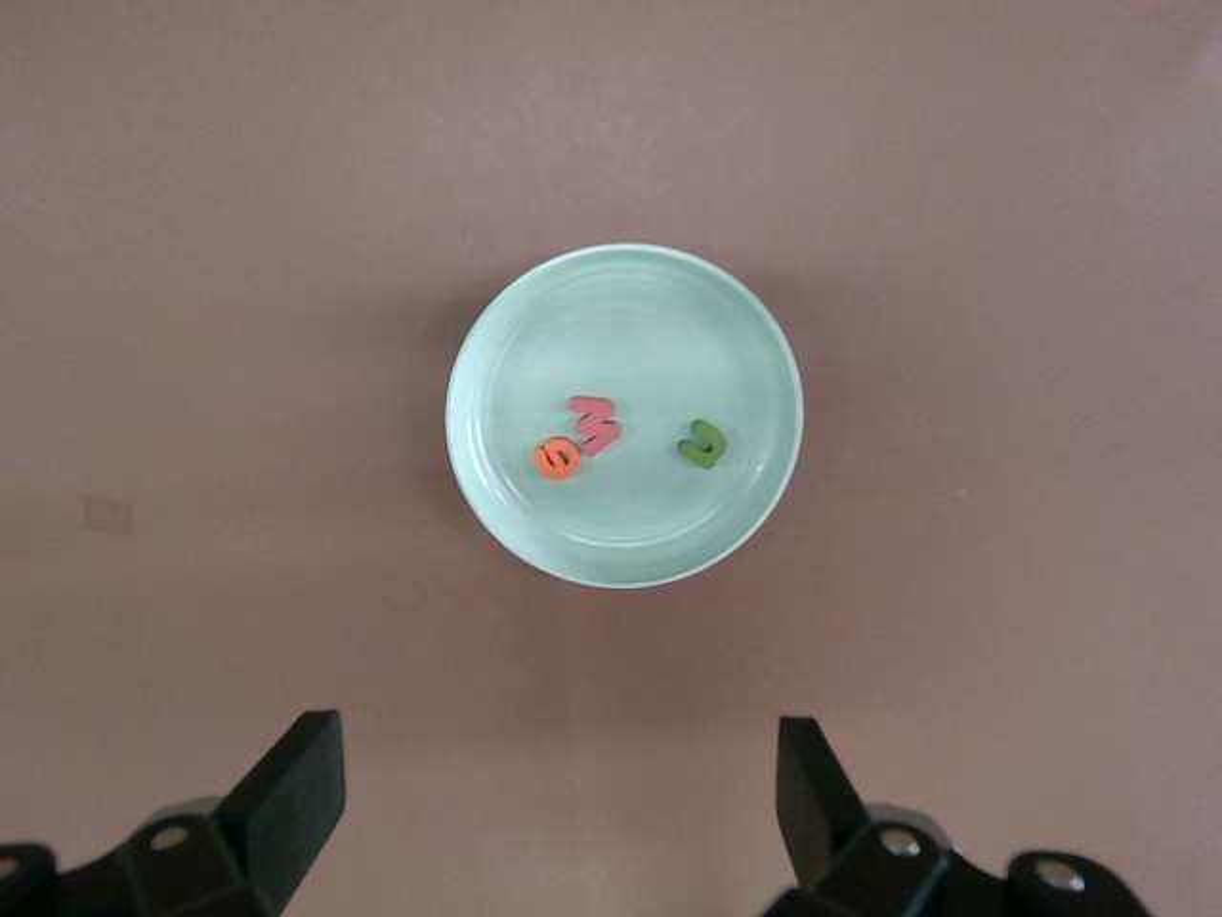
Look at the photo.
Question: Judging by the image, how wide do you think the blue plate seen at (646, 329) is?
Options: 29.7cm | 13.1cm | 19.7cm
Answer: 19.7cm

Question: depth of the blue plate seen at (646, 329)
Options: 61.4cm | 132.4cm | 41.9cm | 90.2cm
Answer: 41.9cm

